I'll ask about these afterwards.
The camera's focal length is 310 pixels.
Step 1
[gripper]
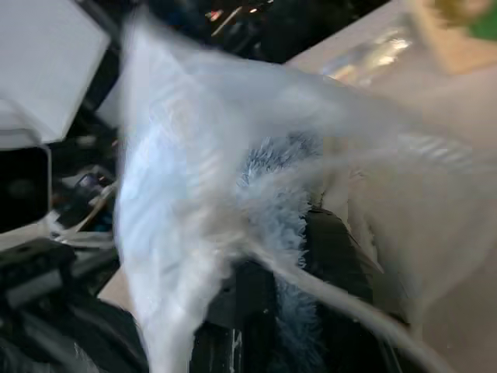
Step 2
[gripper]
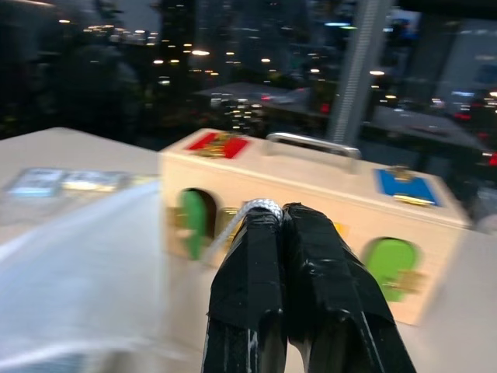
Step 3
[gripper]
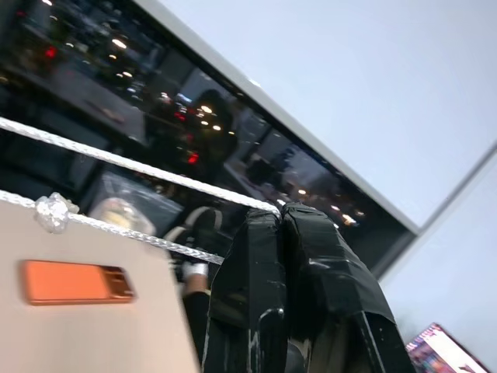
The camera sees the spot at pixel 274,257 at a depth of 6.7 centimetres.
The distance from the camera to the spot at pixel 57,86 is 86.8 centimetres.
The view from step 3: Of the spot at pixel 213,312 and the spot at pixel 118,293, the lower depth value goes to the spot at pixel 213,312.
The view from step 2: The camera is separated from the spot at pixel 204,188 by 31.3 centimetres.
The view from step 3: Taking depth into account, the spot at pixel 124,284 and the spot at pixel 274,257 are 54.6 centimetres apart.
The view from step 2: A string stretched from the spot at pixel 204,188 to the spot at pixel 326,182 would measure 12.2 centimetres.
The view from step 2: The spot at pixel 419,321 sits 31.7 centimetres from the camera.
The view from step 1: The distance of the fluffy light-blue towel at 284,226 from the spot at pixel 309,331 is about 2.0 centimetres.
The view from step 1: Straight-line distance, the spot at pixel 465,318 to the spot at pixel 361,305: 9.9 centimetres.
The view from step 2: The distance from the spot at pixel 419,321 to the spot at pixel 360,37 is 64.9 centimetres.
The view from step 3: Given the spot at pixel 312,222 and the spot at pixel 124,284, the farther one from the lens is the spot at pixel 124,284.
